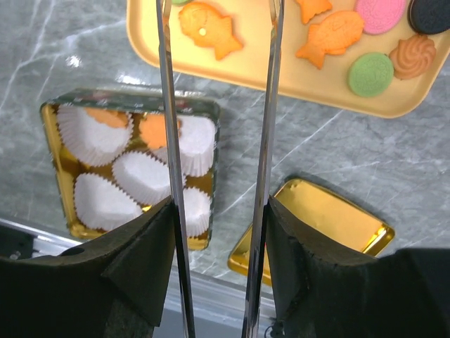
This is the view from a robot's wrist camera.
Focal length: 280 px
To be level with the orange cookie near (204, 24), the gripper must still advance 18.2 centimeters.
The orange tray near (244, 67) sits 18.4 centimeters from the gripper's fingertips.
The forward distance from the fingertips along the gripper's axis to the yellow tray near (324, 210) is 11.1 centimeters.
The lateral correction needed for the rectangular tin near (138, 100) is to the left.
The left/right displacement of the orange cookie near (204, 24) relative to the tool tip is 2.0 centimeters to the left.
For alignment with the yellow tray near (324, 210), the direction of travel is right.
